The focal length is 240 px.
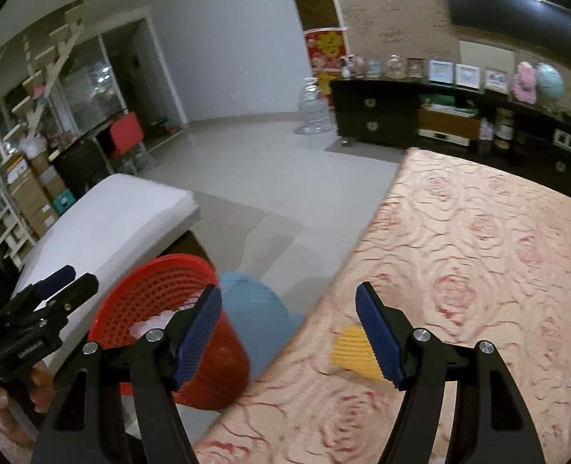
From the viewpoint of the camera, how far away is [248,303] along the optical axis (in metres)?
0.441

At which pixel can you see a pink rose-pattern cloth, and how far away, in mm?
(467, 264), 255 mm

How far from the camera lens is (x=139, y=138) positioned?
1.995m

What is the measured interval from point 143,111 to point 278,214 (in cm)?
437.6

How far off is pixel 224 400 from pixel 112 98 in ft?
12.403

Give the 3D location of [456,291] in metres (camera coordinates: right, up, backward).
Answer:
(0.209, -0.074, -0.235)

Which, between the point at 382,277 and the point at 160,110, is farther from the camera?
the point at 160,110

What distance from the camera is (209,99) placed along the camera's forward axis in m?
2.622

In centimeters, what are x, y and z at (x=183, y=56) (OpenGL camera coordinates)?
(-132.1, 225.7, -230.4)

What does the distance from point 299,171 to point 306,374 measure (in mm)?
1238

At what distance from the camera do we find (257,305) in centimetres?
43.2

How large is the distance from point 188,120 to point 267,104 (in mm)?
1730

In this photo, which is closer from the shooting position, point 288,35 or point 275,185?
point 275,185

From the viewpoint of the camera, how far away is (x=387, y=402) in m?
0.175

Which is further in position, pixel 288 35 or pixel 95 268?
pixel 288 35

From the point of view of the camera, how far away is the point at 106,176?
5.950ft

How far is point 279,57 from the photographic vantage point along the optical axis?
1706 mm

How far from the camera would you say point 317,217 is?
1.030 meters
